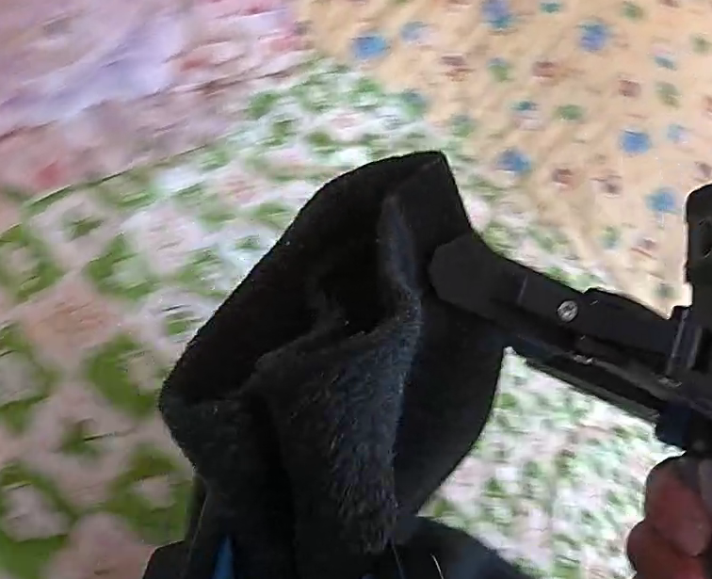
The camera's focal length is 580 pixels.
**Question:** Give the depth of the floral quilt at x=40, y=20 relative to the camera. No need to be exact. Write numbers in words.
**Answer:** twenty-seven centimetres

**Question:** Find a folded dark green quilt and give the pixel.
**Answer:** no folded dark green quilt in view

